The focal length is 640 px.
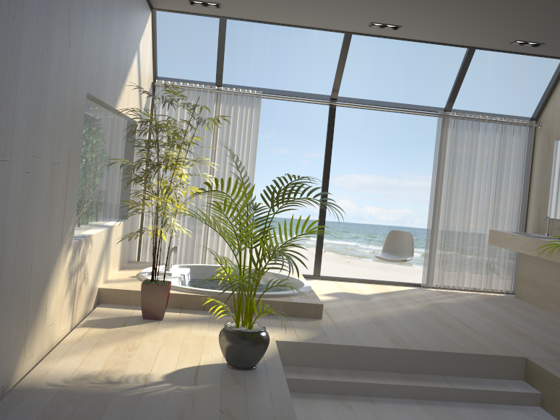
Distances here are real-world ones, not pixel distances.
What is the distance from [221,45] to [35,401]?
15.6ft

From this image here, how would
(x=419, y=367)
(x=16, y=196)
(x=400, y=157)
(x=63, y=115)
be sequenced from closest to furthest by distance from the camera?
(x=16, y=196) → (x=63, y=115) → (x=419, y=367) → (x=400, y=157)

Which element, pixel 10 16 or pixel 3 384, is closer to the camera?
pixel 10 16

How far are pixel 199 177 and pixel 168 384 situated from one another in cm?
409

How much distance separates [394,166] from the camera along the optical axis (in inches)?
694

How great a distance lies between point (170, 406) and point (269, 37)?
15486 millimetres

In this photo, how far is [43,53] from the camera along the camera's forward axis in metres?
3.14

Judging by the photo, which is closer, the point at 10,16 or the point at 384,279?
the point at 10,16

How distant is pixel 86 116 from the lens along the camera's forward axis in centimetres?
437

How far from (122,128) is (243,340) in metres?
2.89

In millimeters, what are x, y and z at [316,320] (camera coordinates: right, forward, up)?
(297, 5251, -903)

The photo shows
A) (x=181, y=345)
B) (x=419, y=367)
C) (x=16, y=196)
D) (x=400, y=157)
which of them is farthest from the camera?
(x=400, y=157)

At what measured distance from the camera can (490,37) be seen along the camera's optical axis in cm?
638

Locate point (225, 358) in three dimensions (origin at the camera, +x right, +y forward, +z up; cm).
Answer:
(-31, 374, -86)

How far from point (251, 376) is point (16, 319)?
1.28 metres

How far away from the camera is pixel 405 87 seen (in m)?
17.5

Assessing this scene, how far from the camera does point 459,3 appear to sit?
5343 millimetres

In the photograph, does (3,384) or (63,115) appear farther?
(63,115)

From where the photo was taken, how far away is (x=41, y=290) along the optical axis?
3.53 meters

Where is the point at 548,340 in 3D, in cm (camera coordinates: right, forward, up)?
(224, 529, -108)

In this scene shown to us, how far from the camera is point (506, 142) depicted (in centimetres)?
747

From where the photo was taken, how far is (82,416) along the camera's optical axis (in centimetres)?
285

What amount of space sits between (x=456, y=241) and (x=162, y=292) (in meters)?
4.06
